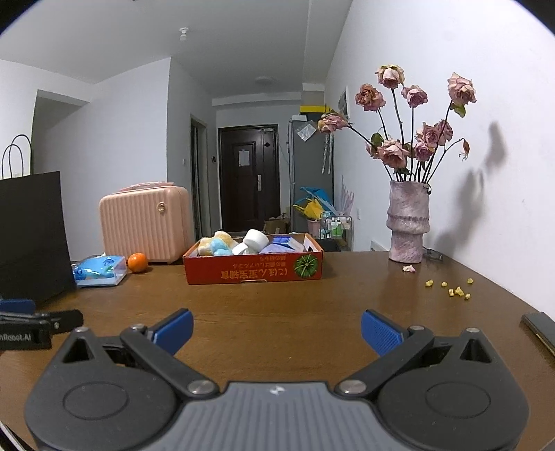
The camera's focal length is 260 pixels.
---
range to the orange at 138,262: 661 mm
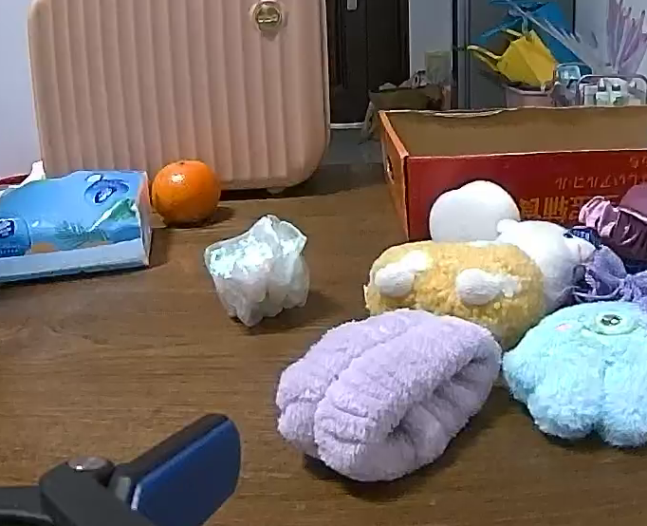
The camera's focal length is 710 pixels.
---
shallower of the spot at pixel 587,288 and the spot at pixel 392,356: the spot at pixel 392,356
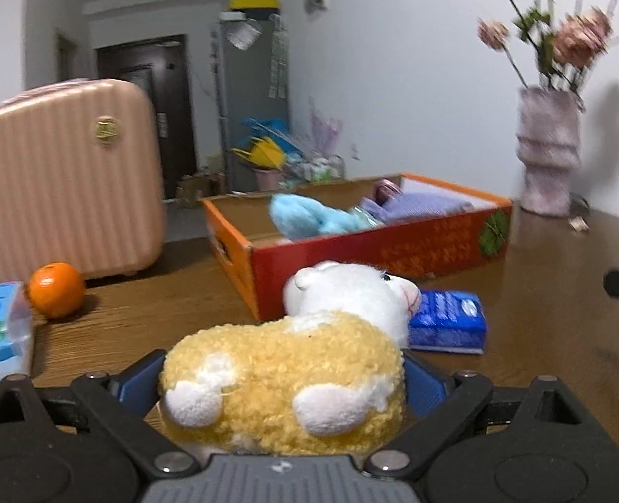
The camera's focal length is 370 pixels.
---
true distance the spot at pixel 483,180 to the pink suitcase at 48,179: 1121 mm
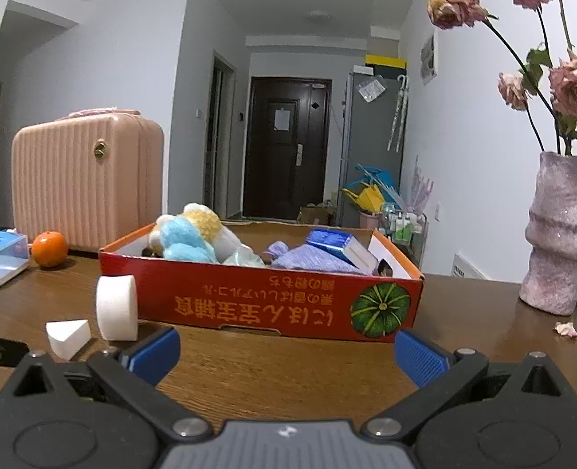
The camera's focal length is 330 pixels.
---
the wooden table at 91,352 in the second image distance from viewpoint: 417 mm
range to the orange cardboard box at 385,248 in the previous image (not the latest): 325 mm
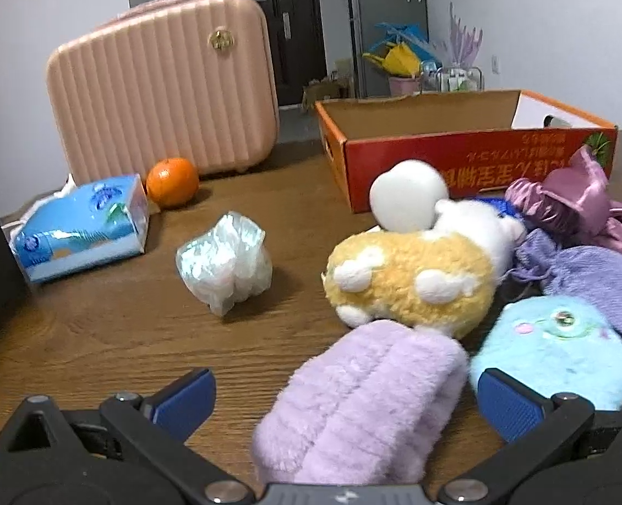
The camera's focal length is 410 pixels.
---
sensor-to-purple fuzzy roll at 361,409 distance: 143 mm
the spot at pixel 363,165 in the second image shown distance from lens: 791 mm
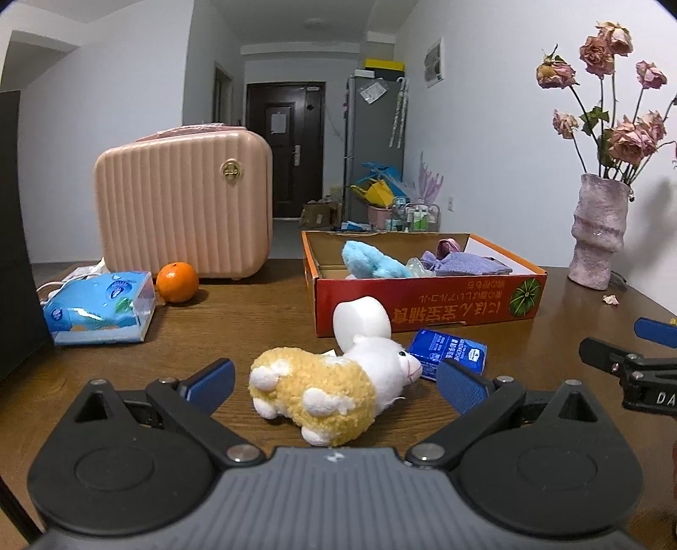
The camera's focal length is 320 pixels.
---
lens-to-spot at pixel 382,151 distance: 2805 mm
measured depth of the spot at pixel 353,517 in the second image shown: 267 mm
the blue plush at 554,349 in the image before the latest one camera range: 163 mm
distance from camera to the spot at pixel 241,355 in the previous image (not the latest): 245 mm
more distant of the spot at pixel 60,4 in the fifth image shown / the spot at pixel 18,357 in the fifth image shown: the spot at pixel 60,4 in the fifth image shown
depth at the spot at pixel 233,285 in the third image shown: 380 mm
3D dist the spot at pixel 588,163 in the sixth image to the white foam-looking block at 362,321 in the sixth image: 951 mm
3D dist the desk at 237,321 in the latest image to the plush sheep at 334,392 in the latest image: 222 mm
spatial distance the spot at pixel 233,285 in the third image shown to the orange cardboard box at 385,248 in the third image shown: 161 mm
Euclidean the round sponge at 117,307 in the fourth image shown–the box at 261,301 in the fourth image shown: 129 mm
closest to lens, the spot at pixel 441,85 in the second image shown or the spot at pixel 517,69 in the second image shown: the spot at pixel 517,69 in the second image shown
